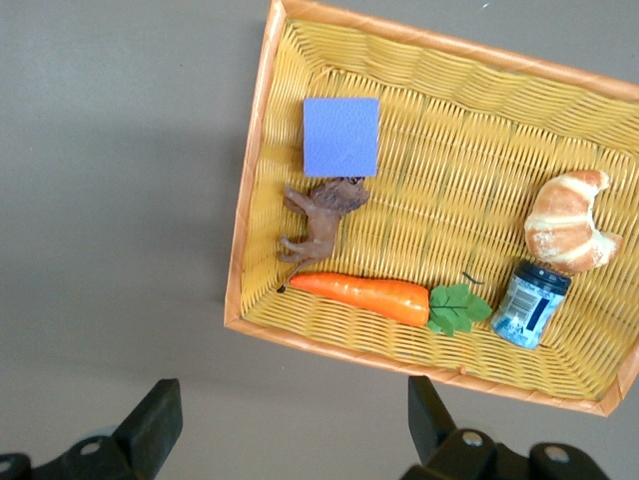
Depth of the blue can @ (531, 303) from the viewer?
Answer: In camera coordinates, the blue can @ (531, 303) has a depth of 36.3 cm.
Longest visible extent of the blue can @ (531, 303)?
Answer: The maximum extent of the blue can @ (531, 303) is roughly 7.7 cm.
